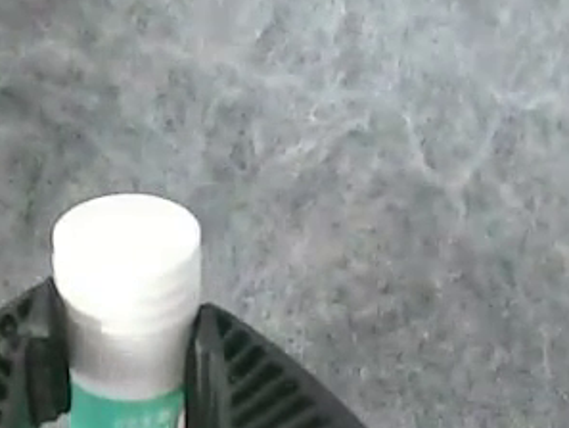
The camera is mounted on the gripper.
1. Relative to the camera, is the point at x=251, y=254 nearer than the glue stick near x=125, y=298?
no
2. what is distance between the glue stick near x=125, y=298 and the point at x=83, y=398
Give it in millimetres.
19
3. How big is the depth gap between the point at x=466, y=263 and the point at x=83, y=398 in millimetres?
97
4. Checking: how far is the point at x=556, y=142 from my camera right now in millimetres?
229
